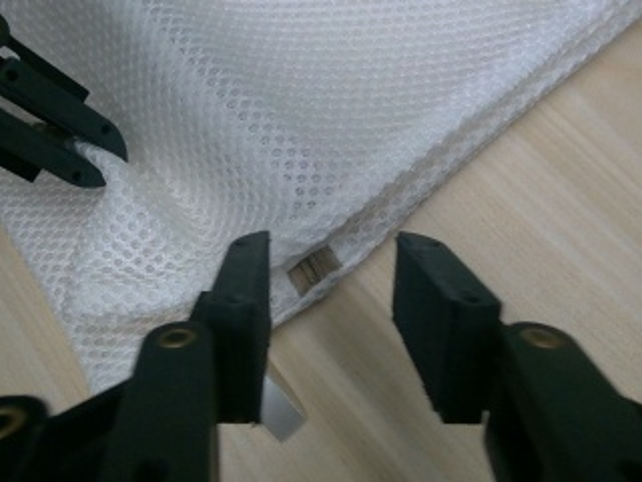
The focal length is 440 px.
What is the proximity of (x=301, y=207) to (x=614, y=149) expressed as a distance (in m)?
0.105

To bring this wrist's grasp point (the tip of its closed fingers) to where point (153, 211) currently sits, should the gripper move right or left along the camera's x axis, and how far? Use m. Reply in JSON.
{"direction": "left", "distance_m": 0.052}

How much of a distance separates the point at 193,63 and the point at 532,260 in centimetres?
12.8

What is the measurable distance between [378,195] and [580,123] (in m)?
0.076

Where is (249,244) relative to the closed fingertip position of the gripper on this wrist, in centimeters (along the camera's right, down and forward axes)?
(-1.8, -0.6, -1.9)

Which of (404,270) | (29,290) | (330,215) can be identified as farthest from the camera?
(29,290)

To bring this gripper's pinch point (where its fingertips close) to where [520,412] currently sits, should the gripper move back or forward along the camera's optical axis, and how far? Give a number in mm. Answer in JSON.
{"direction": "back", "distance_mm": 54}

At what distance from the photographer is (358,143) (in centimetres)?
14.5

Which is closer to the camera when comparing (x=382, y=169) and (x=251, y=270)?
(x=251, y=270)

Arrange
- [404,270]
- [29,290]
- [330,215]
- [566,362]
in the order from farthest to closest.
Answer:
[29,290], [330,215], [404,270], [566,362]

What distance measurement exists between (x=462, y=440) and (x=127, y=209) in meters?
0.119

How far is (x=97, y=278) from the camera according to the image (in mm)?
121

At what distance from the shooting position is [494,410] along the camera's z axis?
2.80 inches

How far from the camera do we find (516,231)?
5.62 inches

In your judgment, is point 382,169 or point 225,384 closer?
point 225,384

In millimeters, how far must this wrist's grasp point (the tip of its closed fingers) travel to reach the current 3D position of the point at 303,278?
20

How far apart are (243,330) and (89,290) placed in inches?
2.90

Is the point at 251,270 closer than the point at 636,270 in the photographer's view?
Yes

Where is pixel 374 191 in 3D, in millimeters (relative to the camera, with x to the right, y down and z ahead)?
(15, -14, 129)

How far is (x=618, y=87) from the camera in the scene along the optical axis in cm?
15.2

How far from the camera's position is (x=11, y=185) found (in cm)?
14.6

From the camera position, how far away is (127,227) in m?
0.122

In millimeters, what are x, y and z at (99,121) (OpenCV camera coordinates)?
(-67, -36, 128)

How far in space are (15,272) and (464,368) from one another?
149 mm

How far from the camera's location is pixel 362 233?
136 mm

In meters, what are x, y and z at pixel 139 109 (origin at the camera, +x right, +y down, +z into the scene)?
(-0.063, -0.046, 0.148)

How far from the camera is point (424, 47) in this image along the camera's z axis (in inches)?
5.99
